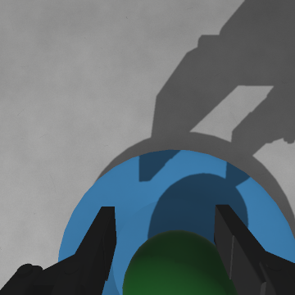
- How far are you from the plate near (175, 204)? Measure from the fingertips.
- 0.046 m
